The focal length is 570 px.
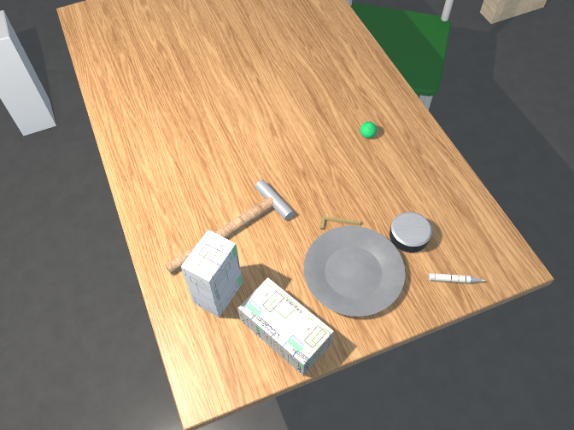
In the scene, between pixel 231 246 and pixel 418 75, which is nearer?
pixel 231 246

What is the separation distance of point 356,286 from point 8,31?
178.6cm

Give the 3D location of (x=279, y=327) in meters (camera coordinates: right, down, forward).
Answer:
(-0.014, 0.210, 1.064)

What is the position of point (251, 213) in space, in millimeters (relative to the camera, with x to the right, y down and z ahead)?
(-78, -3, 1248)

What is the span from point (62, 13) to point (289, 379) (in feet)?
4.151

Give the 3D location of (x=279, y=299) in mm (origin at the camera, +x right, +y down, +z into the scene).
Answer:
(-14, 163, 1094)

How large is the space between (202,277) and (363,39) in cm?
89.8

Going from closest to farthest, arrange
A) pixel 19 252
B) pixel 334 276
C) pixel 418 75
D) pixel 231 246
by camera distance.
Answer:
pixel 231 246, pixel 334 276, pixel 418 75, pixel 19 252

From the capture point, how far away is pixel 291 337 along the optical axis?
1.054 metres

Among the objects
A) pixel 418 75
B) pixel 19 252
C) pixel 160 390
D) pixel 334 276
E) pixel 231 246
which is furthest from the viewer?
pixel 19 252

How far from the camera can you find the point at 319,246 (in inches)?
47.88

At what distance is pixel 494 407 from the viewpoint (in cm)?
191.3

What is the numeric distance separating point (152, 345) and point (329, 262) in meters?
1.065

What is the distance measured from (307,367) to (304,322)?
0.084 meters

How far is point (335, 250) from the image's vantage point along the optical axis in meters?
1.221

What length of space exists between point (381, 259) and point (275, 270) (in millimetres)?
224

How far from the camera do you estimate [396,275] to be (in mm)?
1180

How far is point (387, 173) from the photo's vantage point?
1.334 metres

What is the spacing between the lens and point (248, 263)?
121.1 cm

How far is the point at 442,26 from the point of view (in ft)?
7.298

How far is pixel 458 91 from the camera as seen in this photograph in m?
2.666

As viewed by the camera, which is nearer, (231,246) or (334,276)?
(231,246)
